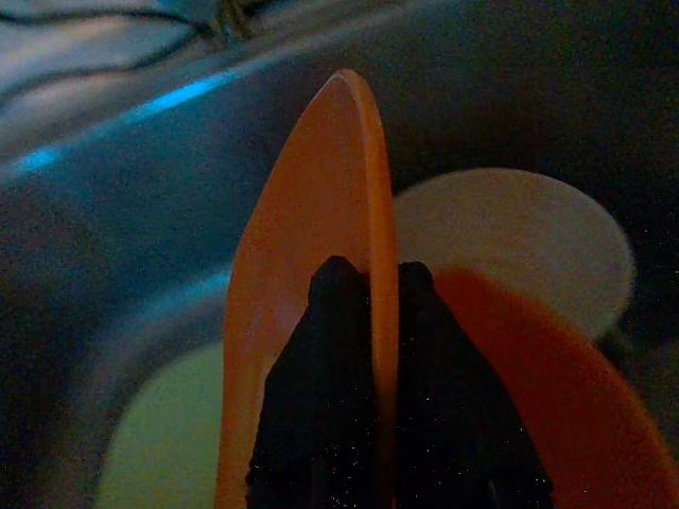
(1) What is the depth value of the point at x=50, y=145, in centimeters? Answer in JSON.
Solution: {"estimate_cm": 28.0}
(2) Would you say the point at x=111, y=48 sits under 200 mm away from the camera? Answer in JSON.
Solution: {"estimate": false}
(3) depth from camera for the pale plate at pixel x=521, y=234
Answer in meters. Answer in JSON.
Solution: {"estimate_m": 0.262}
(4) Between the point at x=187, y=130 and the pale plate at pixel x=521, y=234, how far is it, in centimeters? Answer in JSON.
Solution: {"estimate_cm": 22.9}
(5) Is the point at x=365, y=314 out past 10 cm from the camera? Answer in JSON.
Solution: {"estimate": false}
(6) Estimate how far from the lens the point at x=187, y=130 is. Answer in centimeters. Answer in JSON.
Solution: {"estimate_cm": 28.6}
